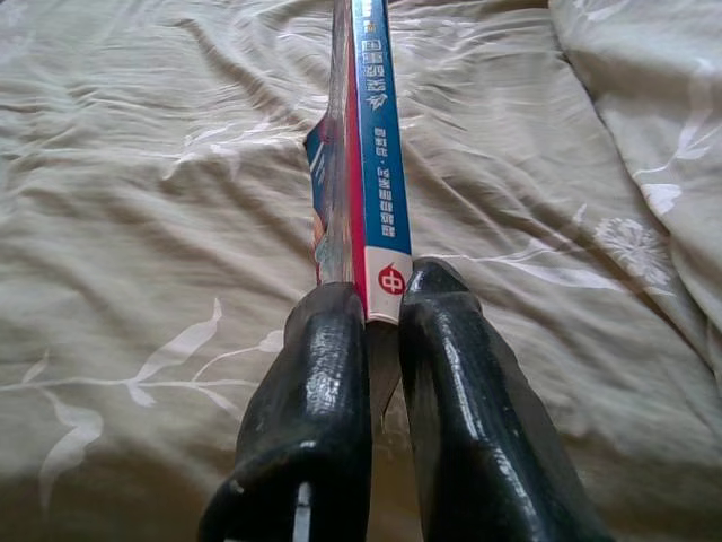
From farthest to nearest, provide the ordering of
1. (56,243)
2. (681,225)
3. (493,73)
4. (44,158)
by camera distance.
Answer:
1. (493,73)
2. (44,158)
3. (56,243)
4. (681,225)

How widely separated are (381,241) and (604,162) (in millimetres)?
347

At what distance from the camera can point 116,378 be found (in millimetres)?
275

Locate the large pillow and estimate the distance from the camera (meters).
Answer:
(643, 68), 0.362 meters

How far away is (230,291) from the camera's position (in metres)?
0.31

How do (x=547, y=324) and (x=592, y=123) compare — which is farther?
(x=592, y=123)

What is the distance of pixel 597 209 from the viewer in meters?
0.34

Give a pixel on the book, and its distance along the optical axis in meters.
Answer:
(368, 147), 0.113 meters

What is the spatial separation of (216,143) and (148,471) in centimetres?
26.4

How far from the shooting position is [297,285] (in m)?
0.31

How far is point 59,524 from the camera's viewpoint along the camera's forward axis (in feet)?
0.83

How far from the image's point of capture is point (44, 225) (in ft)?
1.14

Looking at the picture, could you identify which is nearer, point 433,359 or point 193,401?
point 433,359

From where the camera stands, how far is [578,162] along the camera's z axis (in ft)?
1.23

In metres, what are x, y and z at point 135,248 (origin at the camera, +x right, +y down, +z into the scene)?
(-0.162, -0.014, 0.332)

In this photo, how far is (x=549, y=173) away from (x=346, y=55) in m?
0.29

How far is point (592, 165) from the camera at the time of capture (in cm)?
37.0

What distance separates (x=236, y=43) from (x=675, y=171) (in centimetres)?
45.2

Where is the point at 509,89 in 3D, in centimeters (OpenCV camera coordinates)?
(15.3, -17.8, 45.1)
